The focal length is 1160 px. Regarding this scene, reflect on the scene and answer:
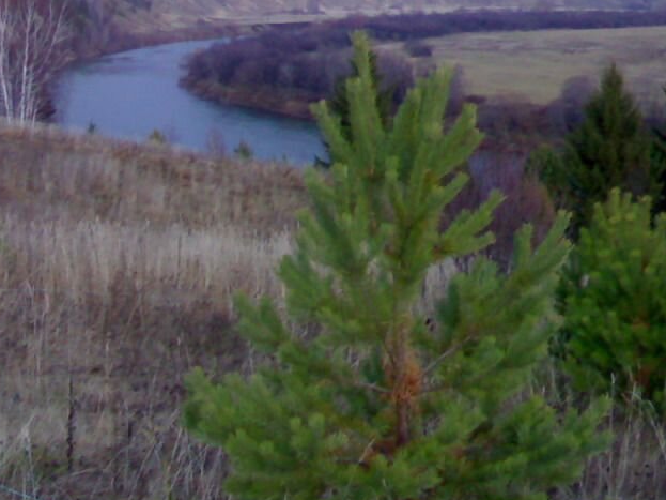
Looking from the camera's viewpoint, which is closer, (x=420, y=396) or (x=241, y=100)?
(x=420, y=396)

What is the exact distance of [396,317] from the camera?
110 inches

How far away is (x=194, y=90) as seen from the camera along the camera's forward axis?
43129mm

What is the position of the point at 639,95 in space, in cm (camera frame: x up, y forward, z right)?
(513, 3822, 1023)

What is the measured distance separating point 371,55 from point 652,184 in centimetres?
3260

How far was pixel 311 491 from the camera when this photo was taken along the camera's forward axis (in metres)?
2.70

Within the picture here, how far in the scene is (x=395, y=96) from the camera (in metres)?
10.8

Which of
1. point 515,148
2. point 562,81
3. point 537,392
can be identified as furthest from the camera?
point 562,81

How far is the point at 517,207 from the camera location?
19282 mm

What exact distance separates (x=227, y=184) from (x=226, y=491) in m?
17.1

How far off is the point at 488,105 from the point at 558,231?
75.7 ft

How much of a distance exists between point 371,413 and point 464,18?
36776 millimetres

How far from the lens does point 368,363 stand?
9.69 feet

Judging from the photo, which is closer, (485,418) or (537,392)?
(485,418)

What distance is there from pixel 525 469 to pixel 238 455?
0.66 meters

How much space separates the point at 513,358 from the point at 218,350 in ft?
8.50

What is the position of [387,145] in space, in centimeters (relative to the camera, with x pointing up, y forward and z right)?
(26, 281, 13)

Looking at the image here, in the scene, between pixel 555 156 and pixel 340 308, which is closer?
pixel 340 308

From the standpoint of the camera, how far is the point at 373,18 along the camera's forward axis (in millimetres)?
32305

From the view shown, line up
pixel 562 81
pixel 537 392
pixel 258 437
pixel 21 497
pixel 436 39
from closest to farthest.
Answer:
pixel 258 437 → pixel 21 497 → pixel 537 392 → pixel 436 39 → pixel 562 81

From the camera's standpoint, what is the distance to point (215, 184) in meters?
19.7

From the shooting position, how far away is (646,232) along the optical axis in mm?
4888

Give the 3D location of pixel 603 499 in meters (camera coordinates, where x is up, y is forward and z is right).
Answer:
(-0.79, 3.75, 0.86)
